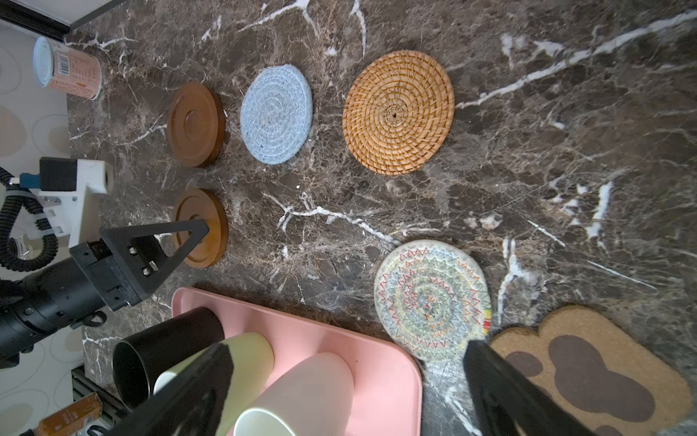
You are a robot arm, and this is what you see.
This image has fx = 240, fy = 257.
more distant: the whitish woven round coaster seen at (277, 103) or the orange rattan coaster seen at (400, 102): the whitish woven round coaster
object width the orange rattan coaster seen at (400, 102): 10.5 cm
